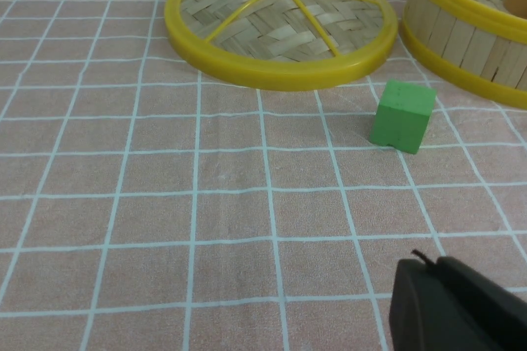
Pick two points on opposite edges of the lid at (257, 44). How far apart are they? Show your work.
Physical span ≈ 19.2 cm
Endpoints: (171, 44), (393, 44)
Span in the image = 393 - 171 = 222 px
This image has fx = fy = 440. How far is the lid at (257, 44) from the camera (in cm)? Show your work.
Distance = focal length · physical span / span in the image = 440 · 19.2 / 222 = 38.1 cm
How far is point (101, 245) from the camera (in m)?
0.25
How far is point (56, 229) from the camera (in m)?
0.25
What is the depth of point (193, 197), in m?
0.27
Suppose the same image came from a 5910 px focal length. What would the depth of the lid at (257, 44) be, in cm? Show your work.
Distance = focal length · physical span / span in the image = 5910 · 19.2 / 222 = 511.1 cm
